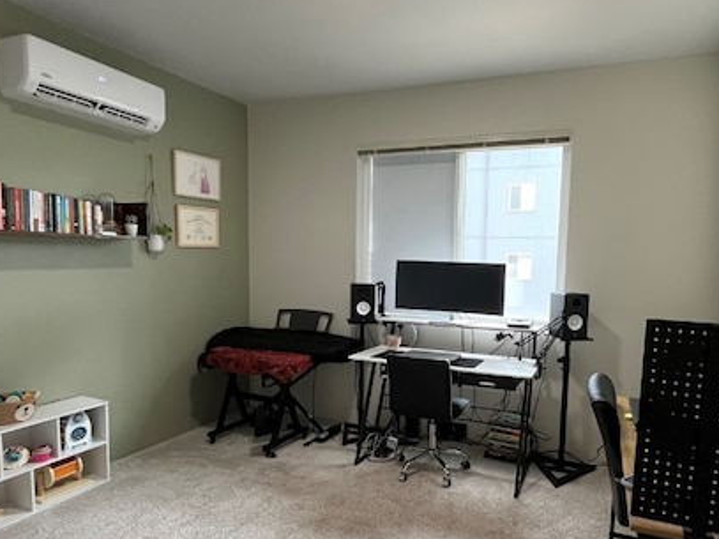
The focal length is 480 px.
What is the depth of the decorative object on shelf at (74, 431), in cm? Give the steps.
Edges: (75, 412), (75, 449)
True size ≈ 21.7 cm
Apparent size = 449 - 412 = 37 px
Distance = focal length × true size / apparent size = 480 × 21.7 / 37 = 281.5 cm
